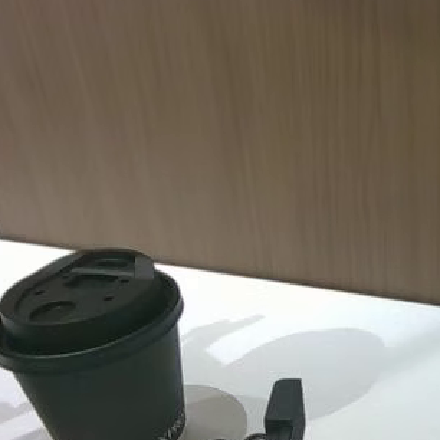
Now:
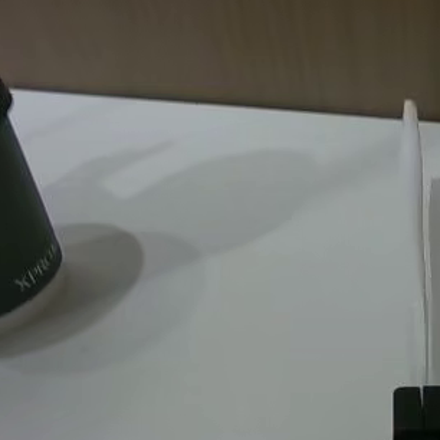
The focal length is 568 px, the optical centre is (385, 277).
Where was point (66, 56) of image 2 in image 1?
[169, 234]
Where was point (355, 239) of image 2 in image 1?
[421, 414]
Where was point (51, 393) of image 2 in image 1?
out of view
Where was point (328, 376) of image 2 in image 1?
out of view
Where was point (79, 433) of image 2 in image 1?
out of view
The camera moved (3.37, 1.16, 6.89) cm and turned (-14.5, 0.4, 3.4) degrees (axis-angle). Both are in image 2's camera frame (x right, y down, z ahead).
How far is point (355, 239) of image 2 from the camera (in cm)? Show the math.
In image 1: (421, 414)
Lens distortion: small
Without the rotation = (421, 414) rotated by (14.5, -0.4, -3.4) degrees = (420, 266)
Disparity in x = 420 - 355 = 65 px
Pixels from centre = 420 - 385 = 35 px
Depth = (focal length * move right - pixels from centre * move ahead) / disparity = (568 * 3.37 - 35 * 6.89) / 65 = (1914.16 - 241.15) / 65 = 1673.01 / 65 = 25.7 cm
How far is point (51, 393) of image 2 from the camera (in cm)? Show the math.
In image 1: out of view, so can't triangulate
Depth: about 20.7 cm
